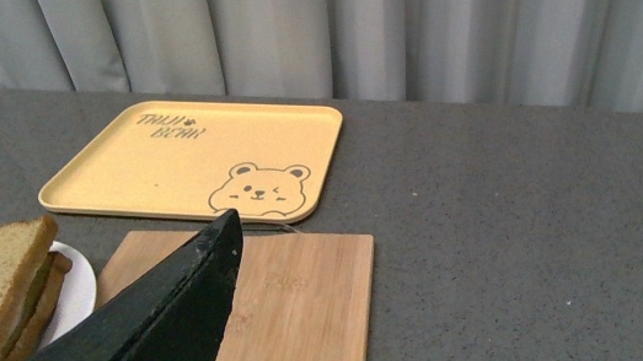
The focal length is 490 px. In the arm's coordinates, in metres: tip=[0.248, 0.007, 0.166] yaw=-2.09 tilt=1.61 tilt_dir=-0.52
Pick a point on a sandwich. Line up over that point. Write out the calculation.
Sandwich: pixel (25, 286)
Spot straight below the gripper: below the picture
Offset right in the picture ≈ -0.284 m
Offset up in the picture ≈ 0.175 m
Picture right, in the arm's axes = (cos(yaw), sin(yaw)) = (cos(-2.09), sin(-2.09)) = (-0.496, -0.868)
Picture up, in the arm's axes = (-sin(yaw), cos(yaw)) = (0.868, -0.496)
Move = offset right * picture right + offset up * picture up = -0.284 * (-0.496, -0.868) + 0.175 * (0.868, -0.496) = (0.293, 0.160) m
Target = tip + move = (0.248, 0.007) + (0.293, 0.160) = (0.541, 0.167) m
Length of the move = sqrt(0.293^2 + 0.160^2) = 0.334 m
Lined up to begin with (within 0.02 m)? 0.334 >= 0.02, so no
